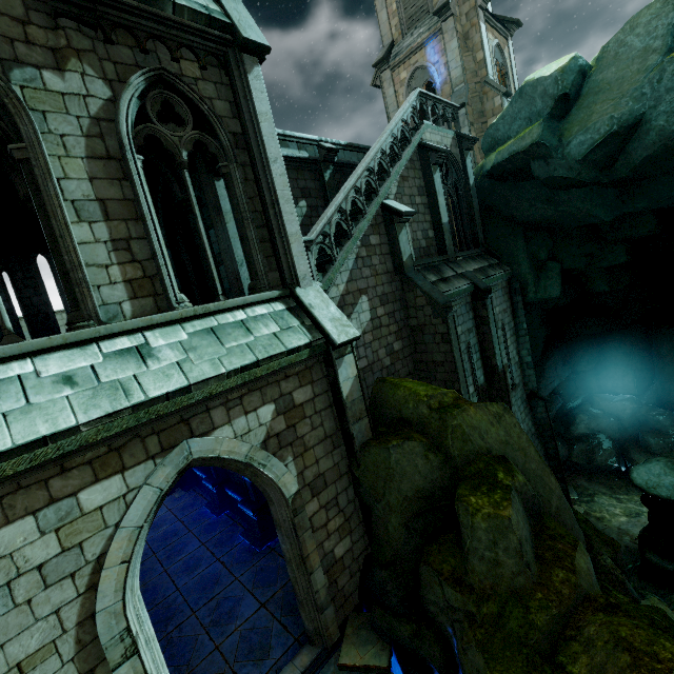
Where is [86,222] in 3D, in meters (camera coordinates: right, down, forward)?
(-3.99, -1.82, 5.38)

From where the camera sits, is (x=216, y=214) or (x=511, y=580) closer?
(x=511, y=580)

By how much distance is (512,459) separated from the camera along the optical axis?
7121 mm

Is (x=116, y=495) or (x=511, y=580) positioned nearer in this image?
(x=116, y=495)

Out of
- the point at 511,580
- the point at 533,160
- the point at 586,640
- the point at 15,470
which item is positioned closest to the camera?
the point at 15,470

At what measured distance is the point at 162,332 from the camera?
5793mm

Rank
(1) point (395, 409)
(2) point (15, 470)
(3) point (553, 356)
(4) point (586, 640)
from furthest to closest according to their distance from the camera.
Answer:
(3) point (553, 356)
(1) point (395, 409)
(4) point (586, 640)
(2) point (15, 470)

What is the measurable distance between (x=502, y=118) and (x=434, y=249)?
5160 mm

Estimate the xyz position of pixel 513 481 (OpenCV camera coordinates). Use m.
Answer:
(3.27, 2.69, 6.25)

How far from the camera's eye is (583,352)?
21.3m

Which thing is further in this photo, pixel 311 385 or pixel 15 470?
pixel 311 385

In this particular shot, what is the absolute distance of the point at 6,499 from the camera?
4.06 metres

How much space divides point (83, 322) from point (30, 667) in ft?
14.4

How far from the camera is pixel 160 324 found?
584cm

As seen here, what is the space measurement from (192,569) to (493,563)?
907cm

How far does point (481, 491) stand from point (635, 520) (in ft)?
59.0

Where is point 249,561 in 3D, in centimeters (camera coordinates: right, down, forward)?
(-260, 664, 995)

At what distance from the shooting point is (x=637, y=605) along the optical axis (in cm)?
538

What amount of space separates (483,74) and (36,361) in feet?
74.4

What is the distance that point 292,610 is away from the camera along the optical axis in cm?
805

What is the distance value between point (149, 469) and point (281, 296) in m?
4.10

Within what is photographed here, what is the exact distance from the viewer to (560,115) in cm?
1064

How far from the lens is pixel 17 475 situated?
4.05 meters
